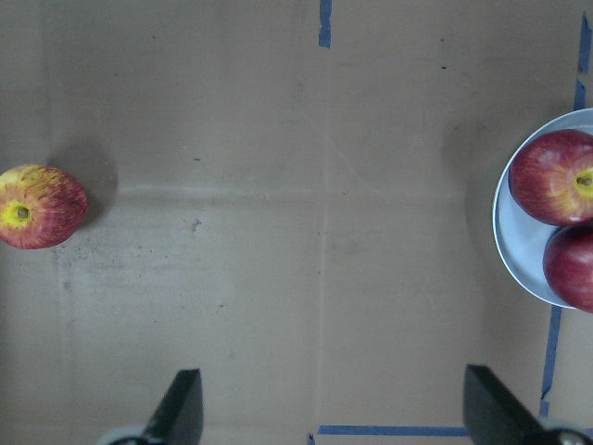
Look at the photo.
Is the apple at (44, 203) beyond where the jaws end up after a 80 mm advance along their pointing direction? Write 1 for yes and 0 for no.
1
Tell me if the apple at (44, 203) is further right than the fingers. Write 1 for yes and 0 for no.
0
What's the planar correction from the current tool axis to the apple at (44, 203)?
left 214 mm and up 52 mm
